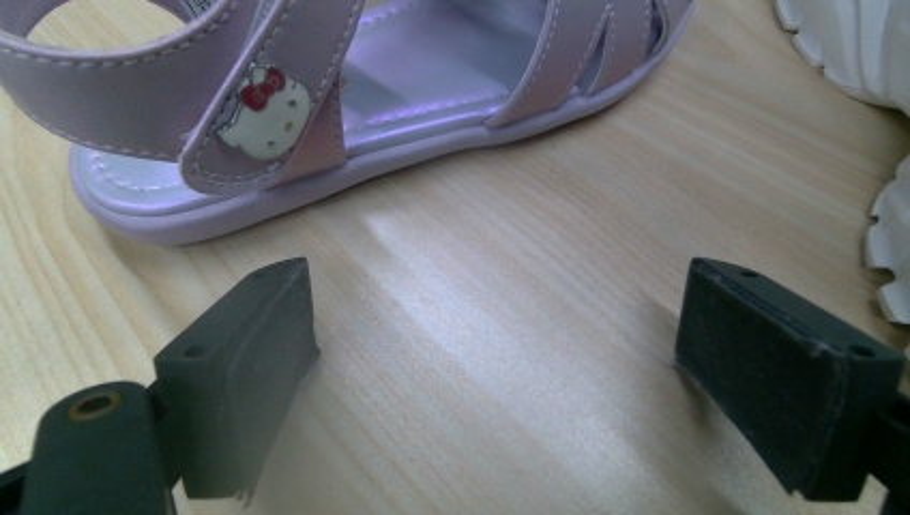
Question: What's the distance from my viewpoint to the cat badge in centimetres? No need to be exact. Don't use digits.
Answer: Eight centimetres.

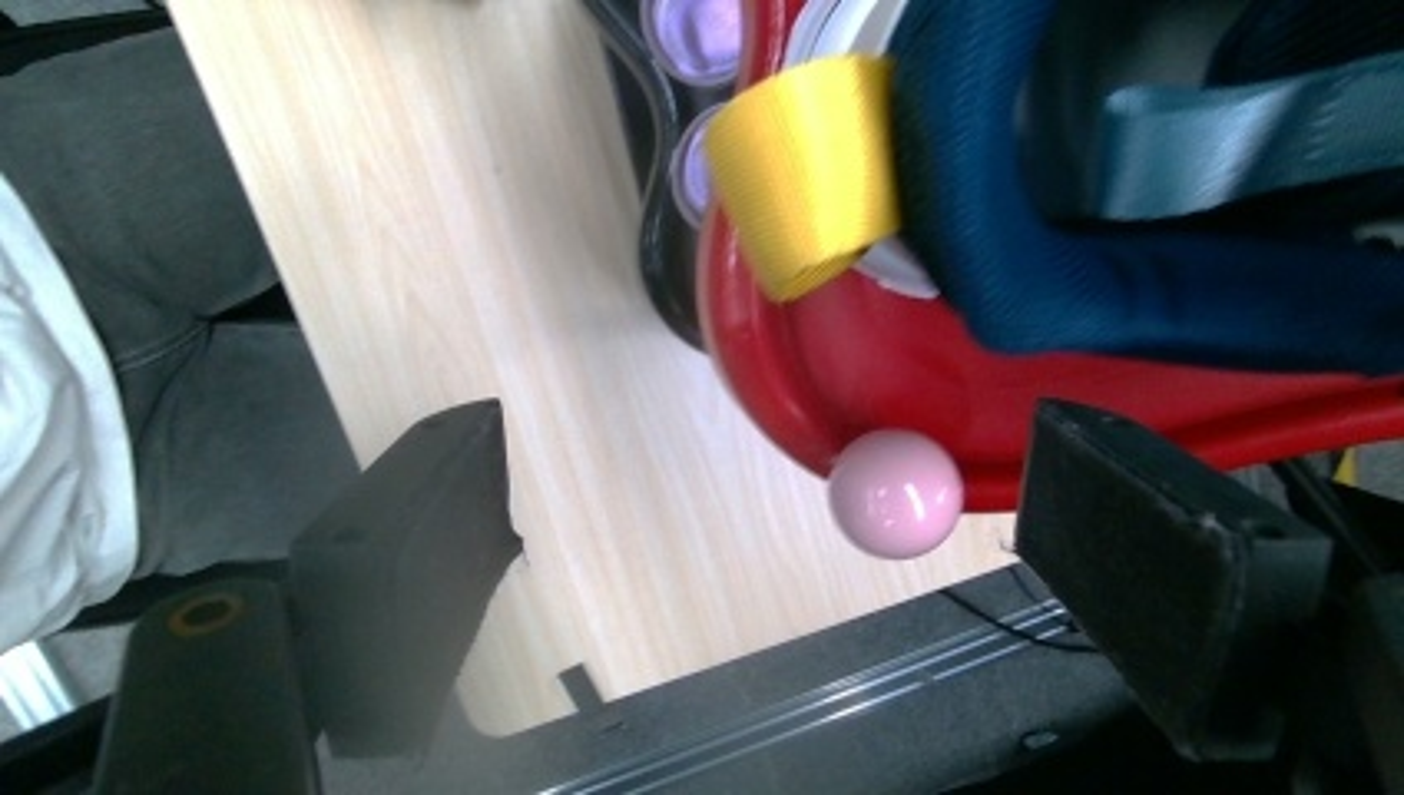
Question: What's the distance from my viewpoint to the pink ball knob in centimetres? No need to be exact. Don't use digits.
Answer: Sixteen centimetres.

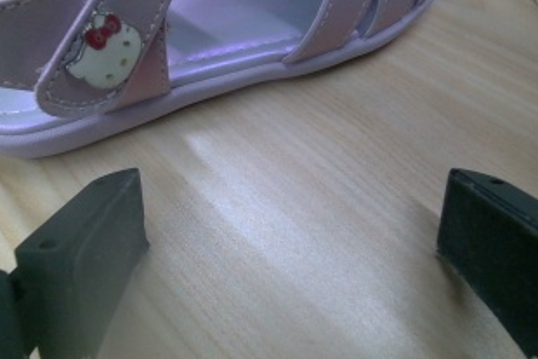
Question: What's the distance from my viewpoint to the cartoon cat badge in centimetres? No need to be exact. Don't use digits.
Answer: Eight centimetres.

